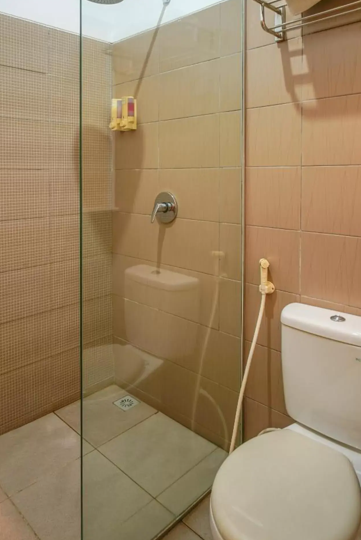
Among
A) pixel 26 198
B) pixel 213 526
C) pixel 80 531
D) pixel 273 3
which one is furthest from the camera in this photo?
pixel 26 198

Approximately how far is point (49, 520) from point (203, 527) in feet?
1.82

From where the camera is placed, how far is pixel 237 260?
1627 mm

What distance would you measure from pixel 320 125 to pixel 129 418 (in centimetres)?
119

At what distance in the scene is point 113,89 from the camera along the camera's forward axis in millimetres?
1203

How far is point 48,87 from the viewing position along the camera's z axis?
71.6 inches

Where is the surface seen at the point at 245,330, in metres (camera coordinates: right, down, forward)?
(0.27, 0.24, 1.70)

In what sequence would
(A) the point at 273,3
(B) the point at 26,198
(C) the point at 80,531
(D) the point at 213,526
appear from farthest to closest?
(B) the point at 26,198, (C) the point at 80,531, (A) the point at 273,3, (D) the point at 213,526

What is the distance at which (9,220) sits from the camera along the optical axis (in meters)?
1.82

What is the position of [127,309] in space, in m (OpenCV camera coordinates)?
(-0.18, 0.13, 1.40)

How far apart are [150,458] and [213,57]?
58.7 inches

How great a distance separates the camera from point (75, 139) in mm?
1937

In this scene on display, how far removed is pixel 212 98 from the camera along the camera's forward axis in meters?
1.43

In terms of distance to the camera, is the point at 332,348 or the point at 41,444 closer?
the point at 332,348

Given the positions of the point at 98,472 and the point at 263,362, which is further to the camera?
the point at 263,362

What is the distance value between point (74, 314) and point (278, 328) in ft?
3.63

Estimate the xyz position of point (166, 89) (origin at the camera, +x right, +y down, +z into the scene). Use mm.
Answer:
(-50, -660, 1348)

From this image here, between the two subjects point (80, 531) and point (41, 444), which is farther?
point (41, 444)

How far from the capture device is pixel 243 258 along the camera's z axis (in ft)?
5.34

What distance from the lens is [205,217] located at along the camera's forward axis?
4.97ft

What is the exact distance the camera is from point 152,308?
1488 millimetres

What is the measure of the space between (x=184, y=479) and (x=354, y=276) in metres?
1.00

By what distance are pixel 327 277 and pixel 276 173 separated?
421 millimetres
